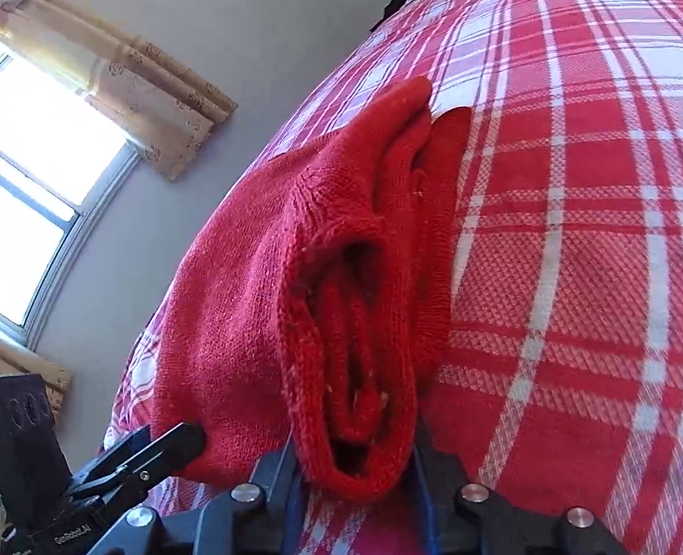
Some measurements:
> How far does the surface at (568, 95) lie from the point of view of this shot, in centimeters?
13.2cm
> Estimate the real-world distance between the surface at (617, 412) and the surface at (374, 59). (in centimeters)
59.2cm
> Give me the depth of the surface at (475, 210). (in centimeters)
13.1cm
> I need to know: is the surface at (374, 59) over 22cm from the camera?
yes
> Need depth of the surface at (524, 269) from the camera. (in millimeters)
100mm
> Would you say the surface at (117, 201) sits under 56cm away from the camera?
no
